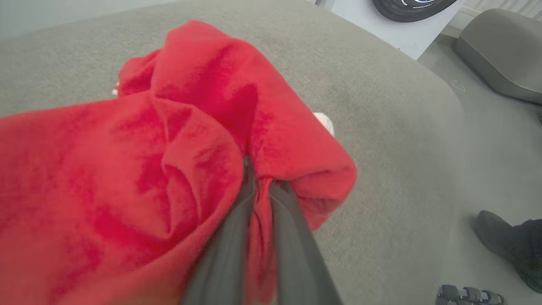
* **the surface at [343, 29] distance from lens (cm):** 37
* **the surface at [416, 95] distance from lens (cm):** 30
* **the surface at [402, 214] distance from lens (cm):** 18
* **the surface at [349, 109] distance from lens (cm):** 23
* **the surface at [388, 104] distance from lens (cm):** 26
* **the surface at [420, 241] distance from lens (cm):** 17
